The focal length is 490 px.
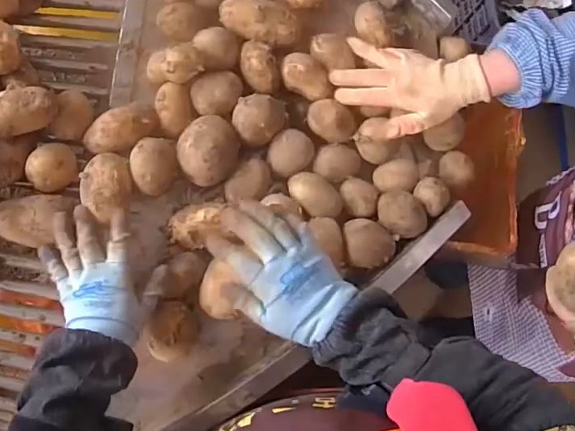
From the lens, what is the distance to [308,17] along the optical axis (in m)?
0.619

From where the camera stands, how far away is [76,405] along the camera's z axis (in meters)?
0.371

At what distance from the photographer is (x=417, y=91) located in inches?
21.65

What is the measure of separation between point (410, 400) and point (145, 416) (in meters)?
0.336

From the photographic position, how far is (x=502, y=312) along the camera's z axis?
87.2 cm

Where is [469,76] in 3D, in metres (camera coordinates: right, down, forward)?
(0.216, -0.149, 0.530)

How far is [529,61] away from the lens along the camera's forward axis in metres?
0.499

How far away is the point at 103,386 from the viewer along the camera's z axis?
0.392 meters

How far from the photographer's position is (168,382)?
1.765ft

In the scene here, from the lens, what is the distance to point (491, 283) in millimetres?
925

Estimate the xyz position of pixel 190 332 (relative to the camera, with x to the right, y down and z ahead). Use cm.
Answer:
(-10.0, 12.9, 51.8)

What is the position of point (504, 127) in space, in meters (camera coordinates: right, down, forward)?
(0.350, -0.121, 0.723)

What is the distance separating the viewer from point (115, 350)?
422 millimetres
